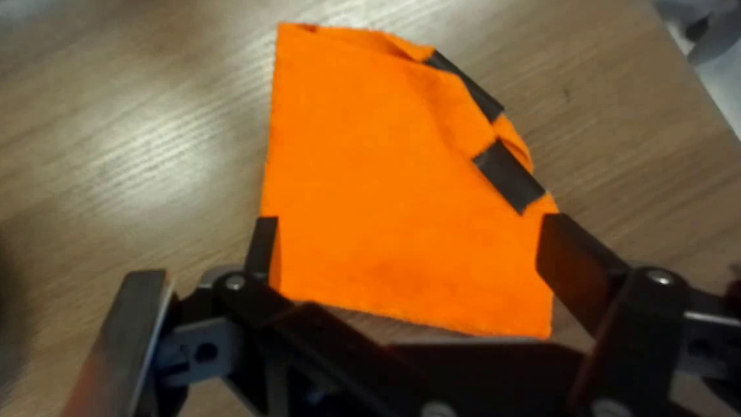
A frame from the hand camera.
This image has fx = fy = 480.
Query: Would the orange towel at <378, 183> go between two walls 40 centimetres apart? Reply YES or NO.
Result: YES
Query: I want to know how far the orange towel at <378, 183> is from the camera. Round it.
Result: Maybe 27 centimetres.
